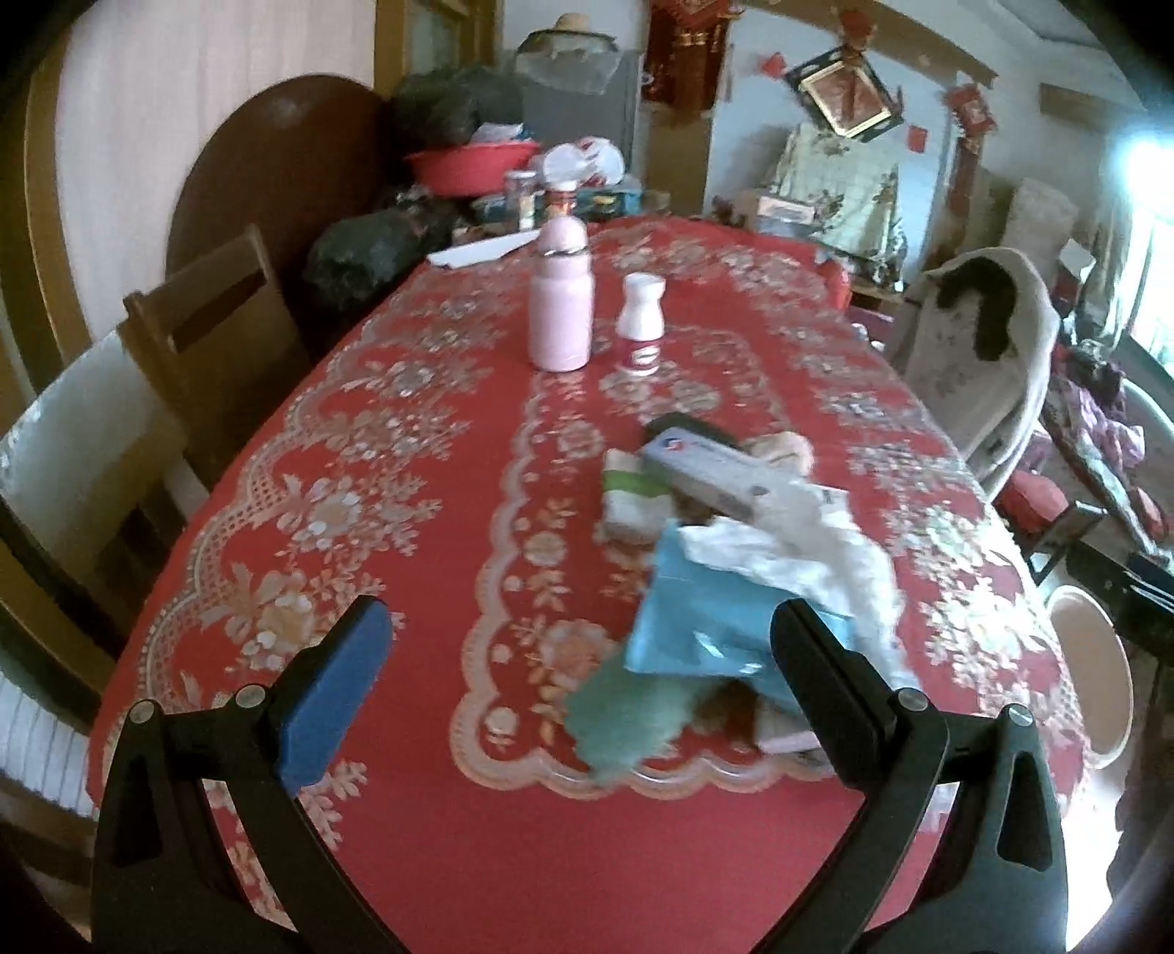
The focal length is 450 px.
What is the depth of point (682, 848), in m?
0.14
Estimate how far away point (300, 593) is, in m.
0.23
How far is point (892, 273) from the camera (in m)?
2.30
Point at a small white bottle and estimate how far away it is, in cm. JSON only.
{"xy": [642, 319], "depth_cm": 41.2}
